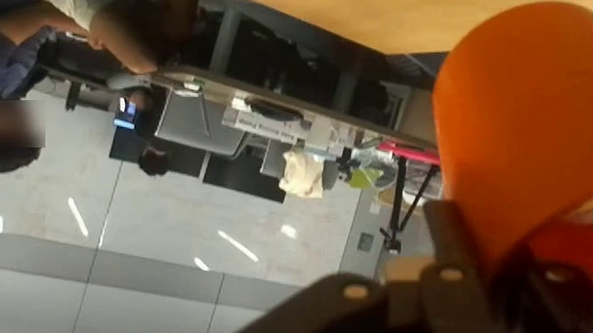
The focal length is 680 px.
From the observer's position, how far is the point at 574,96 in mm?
147

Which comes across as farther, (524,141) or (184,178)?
(184,178)

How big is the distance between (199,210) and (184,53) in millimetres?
3027

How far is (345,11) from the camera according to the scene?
26.63 inches

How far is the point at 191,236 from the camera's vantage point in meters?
5.768

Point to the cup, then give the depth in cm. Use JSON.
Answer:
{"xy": [568, 116], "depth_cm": 14.4}

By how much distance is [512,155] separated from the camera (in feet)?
0.481

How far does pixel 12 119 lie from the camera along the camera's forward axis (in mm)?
2912

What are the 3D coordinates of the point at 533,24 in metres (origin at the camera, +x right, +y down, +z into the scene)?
(0.063, -0.038, 0.177)

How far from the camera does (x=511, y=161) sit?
14.5cm

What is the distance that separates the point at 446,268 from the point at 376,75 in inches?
123.39

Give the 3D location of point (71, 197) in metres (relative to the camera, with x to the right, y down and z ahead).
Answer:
(-1.723, 0.236, 5.372)

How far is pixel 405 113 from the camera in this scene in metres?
3.236

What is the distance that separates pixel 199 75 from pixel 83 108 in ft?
10.797

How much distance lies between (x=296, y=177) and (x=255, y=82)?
91.4 cm

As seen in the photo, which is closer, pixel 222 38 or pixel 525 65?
pixel 525 65

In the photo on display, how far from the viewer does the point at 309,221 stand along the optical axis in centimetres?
620.3

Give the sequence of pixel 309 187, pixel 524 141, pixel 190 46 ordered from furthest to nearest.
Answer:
pixel 309 187 → pixel 190 46 → pixel 524 141
